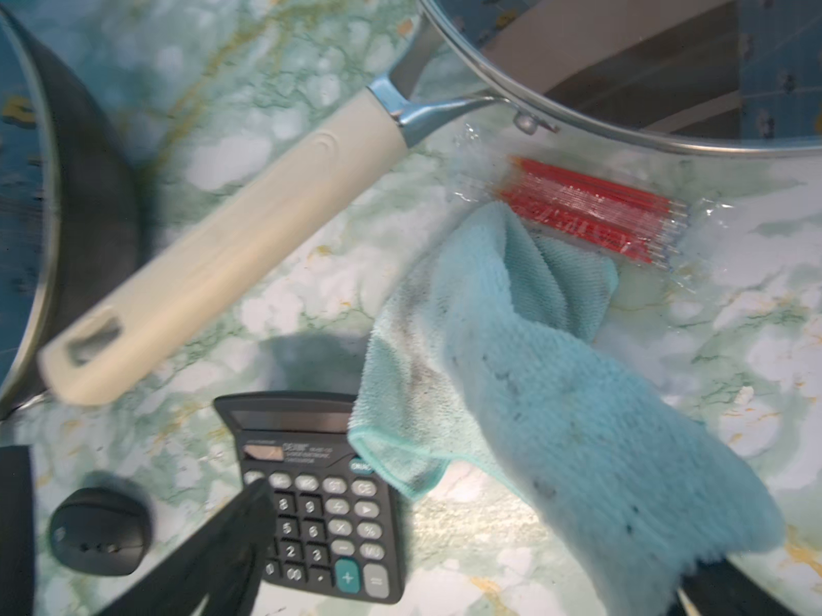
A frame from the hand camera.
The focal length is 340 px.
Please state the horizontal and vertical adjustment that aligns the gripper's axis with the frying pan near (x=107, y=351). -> left by 13.2 centimetres, up by 1.0 centimetres
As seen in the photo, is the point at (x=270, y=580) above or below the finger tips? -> below
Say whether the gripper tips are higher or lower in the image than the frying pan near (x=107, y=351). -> lower
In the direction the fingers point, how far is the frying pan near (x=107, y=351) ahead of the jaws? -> about 5.1 centimetres
